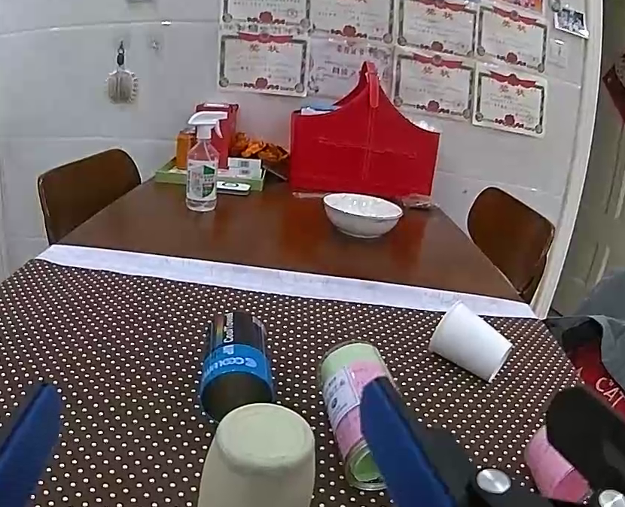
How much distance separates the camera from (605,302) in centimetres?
80.8

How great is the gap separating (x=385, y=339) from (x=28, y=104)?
148.0 cm

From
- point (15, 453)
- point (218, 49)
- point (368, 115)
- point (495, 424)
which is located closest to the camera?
point (15, 453)

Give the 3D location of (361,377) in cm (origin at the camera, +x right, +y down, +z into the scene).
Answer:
(4.5, 10.8, 39.7)

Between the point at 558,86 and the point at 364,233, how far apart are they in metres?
1.06

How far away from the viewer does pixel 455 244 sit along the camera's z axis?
1.00m

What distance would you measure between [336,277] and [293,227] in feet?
0.82

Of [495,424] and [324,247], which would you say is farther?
[324,247]

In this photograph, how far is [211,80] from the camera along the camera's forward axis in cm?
137.3

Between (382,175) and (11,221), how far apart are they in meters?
1.38

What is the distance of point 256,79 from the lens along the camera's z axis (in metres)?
1.38

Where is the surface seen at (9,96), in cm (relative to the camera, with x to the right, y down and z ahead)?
(-106.3, -59.2, 134.3)

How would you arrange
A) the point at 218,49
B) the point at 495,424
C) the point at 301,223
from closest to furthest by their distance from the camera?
the point at 495,424
the point at 301,223
the point at 218,49

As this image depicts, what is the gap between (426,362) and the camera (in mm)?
553

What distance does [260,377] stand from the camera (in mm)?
388

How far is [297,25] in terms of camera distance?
132.3 cm

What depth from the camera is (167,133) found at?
1426 mm

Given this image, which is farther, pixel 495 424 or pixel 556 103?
pixel 556 103

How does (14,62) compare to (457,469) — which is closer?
(457,469)

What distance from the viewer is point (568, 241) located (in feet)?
5.24

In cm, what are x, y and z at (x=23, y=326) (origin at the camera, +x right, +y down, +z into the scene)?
(-34.8, 9.1, 48.0)

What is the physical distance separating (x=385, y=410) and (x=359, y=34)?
1434 millimetres

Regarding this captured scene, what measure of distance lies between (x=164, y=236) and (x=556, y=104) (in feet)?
4.56
